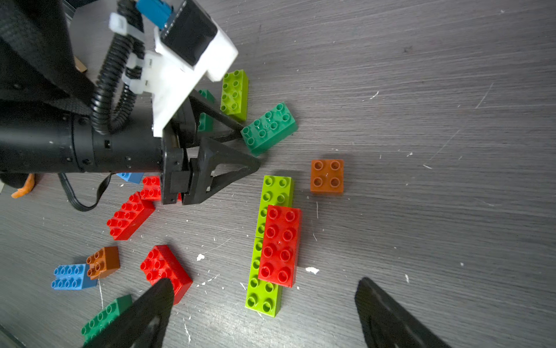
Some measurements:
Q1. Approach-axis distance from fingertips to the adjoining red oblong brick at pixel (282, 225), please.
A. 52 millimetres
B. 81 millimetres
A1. B. 81 millimetres

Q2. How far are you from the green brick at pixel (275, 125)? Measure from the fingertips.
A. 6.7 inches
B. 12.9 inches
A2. A. 6.7 inches

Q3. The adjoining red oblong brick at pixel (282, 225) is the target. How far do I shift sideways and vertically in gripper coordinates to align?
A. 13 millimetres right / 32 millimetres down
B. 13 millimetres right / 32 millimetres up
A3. A. 13 millimetres right / 32 millimetres down

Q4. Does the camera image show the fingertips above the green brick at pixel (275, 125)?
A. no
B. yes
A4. A. no

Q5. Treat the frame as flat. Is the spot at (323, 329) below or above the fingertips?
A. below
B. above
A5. A. below

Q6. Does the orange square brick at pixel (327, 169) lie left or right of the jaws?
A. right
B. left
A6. A. right

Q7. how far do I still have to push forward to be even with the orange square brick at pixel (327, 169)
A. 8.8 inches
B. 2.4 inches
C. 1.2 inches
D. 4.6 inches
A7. D. 4.6 inches

